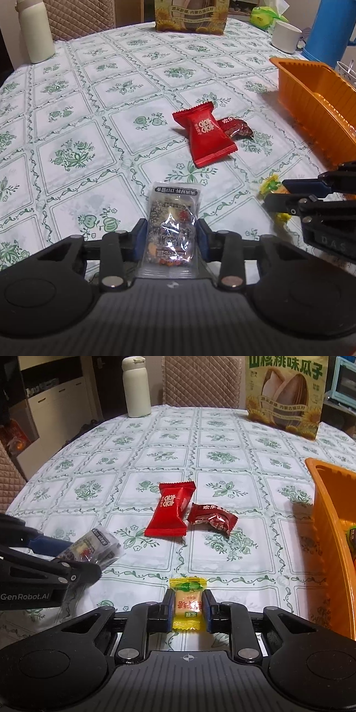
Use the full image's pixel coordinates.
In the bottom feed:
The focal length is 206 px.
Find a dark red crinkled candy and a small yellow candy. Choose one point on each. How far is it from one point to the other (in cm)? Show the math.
Dark red crinkled candy: at (213, 518), depth ~ 20.8 cm
Small yellow candy: at (188, 602), depth ~ 13.8 cm
Offset in the image plane ~ 7.2 cm
Depth offset = 20.8 - 13.8 = 7.0 cm
Distance = sqrt(offset in the image plane**2 + depth offset**2) = sqrt(7.2**2 + 7.0**2) = 10.0 cm
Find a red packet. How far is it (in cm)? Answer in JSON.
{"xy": [171, 512], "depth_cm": 20.3}
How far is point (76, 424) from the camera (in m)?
2.051
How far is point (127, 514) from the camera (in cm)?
23.6
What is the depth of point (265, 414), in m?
0.405
